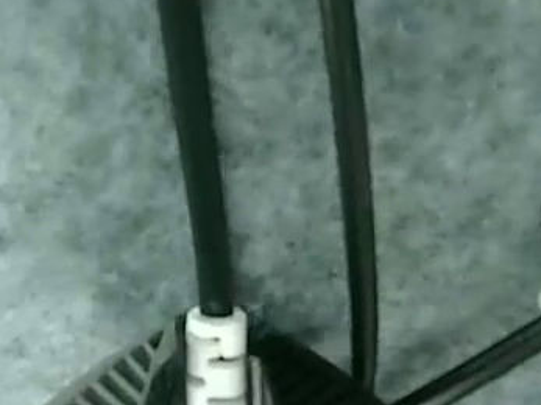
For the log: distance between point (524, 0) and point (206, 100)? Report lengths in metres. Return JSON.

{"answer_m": 0.052}

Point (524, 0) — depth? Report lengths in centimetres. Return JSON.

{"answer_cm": 11.2}

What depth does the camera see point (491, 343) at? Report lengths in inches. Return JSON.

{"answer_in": 5.4}

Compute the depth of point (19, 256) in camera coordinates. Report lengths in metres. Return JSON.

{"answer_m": 0.123}

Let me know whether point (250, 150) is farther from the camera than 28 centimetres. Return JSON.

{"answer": false}

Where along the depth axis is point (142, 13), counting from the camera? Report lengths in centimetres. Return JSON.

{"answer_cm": 11.0}

